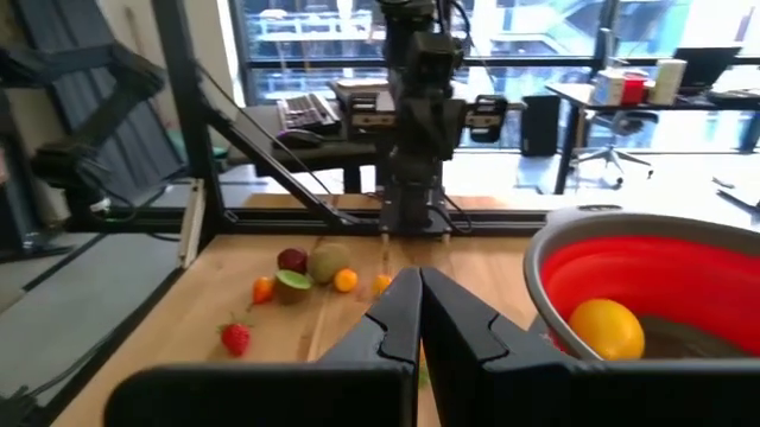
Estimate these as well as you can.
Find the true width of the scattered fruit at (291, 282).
0.046 m

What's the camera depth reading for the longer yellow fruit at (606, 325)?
0.232 m

